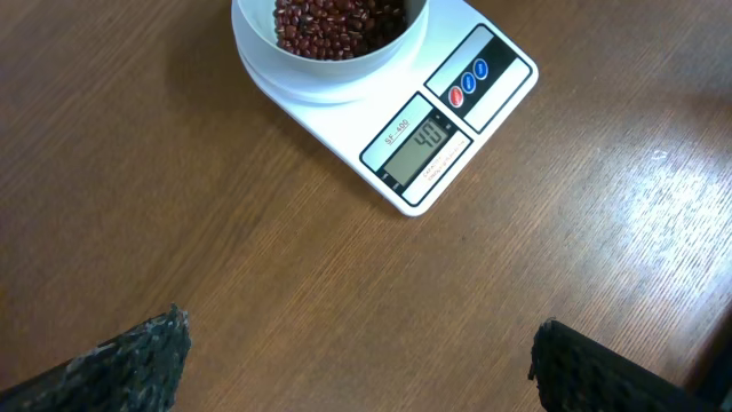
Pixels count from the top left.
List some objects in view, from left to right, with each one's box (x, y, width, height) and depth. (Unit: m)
white digital kitchen scale: [232, 0, 306, 216], 0.273 m
white bowl: [236, 0, 192, 81], 0.238 m

